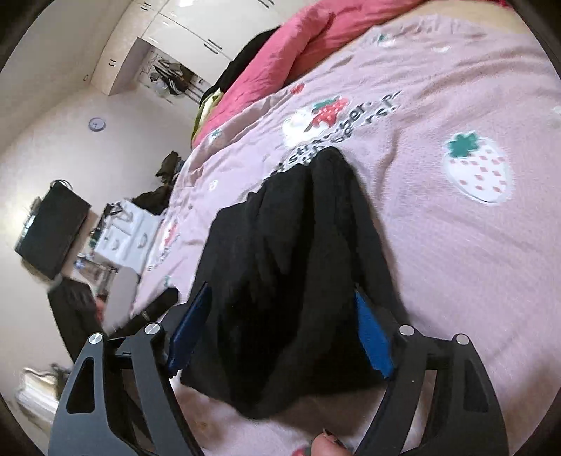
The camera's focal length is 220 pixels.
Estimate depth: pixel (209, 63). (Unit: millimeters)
About 1853 millimeters
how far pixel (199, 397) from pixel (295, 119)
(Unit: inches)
About 19.6 inches
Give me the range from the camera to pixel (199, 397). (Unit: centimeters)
About 18.7 centimeters
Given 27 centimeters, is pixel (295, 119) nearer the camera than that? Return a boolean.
False
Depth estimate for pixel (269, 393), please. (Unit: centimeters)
About 12.1 centimeters
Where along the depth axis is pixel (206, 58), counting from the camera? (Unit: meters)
About 1.794 meters
